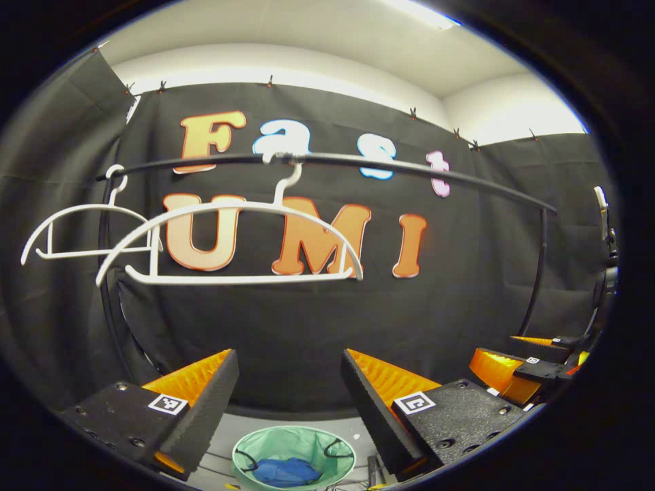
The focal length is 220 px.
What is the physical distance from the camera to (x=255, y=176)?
707 millimetres

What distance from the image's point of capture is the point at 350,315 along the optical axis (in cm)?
79.6

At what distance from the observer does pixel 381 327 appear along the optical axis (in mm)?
809

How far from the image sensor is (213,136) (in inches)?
25.14

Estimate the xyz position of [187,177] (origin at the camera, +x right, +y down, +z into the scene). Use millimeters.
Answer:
(-485, -282, 625)

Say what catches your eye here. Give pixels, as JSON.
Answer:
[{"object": "black rail", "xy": [335, 161]}, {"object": "blue garment", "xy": [284, 472]}, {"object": "green laundry hamper", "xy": [293, 443]}]

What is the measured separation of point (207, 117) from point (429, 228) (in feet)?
3.29

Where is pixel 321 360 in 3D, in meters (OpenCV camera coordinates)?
(-0.006, 0.552, 0.809)

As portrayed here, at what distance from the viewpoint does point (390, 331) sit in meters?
0.81

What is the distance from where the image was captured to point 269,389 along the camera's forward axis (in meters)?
0.78

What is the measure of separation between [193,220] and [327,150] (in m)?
0.57

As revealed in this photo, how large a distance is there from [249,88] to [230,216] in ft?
2.18

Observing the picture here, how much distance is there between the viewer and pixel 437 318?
32.38 inches

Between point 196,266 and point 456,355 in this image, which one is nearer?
point 196,266

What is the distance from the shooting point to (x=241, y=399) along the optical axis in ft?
2.48

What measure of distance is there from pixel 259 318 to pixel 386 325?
1.662 feet
